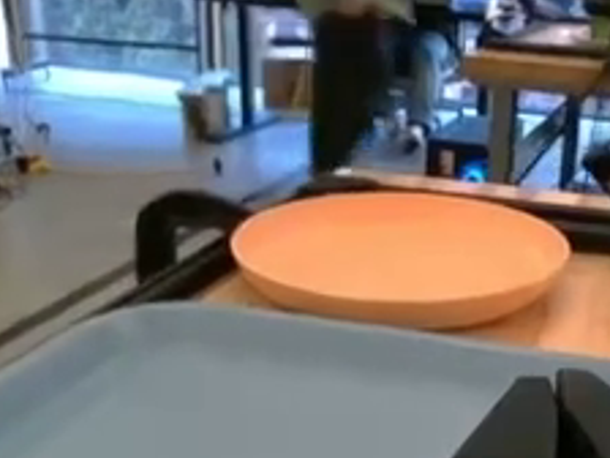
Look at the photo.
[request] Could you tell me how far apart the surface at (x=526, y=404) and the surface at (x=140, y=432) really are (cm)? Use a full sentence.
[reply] The real-world distance between the surface at (x=526, y=404) and the surface at (x=140, y=432) is approximately 40.5 centimeters.
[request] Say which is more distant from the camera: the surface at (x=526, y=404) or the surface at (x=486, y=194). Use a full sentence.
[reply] In this photo, of the surface at (x=526, y=404) and the surface at (x=486, y=194), the more distant one is the surface at (x=486, y=194).
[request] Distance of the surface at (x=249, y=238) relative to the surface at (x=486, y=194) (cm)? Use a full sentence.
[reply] The surface at (x=486, y=194) and the surface at (x=249, y=238) sit about 27.6 centimeters from each other.
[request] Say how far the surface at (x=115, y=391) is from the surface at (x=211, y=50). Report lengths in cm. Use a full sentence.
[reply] The surface at (x=115, y=391) and the surface at (x=211, y=50) are 431.8 centimeters apart.
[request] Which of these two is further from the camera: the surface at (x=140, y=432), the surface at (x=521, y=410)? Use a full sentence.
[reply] Of the surface at (x=140, y=432) and the surface at (x=521, y=410), the more distant from the viewpoint is the surface at (x=140, y=432).
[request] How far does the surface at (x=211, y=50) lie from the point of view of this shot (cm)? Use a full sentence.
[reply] The distance between the lens and the surface at (x=211, y=50) is 470.4 centimeters.
